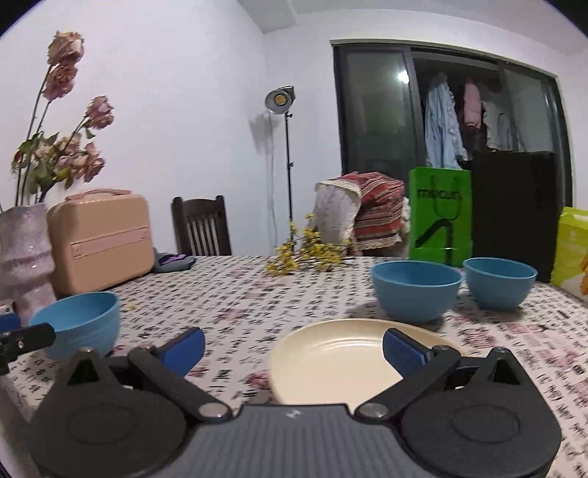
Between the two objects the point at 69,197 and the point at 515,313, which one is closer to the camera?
the point at 515,313

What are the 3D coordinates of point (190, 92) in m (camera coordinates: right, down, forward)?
(-0.533, -0.887, 1.120)

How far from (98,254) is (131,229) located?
13.4 cm

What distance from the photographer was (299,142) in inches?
80.27

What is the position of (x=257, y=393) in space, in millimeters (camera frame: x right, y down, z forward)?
(-39, 132, 260)

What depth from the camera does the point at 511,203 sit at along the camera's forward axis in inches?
21.42

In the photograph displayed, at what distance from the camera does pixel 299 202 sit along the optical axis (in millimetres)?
2106

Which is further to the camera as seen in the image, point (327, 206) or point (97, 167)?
point (327, 206)

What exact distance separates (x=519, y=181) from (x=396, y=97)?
1.887 meters

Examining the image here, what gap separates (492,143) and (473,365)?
11.236 feet

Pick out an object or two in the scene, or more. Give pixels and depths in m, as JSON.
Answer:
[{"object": "green bag", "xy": [439, 217], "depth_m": 0.674}]

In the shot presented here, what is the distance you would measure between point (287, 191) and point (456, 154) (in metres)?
1.847

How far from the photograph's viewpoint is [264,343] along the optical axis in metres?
0.363

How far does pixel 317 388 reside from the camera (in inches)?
9.37

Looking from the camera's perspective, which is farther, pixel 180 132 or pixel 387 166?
pixel 387 166

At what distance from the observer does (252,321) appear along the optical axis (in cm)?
43.7

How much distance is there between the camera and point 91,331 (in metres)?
0.256

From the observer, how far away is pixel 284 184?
201.3 cm
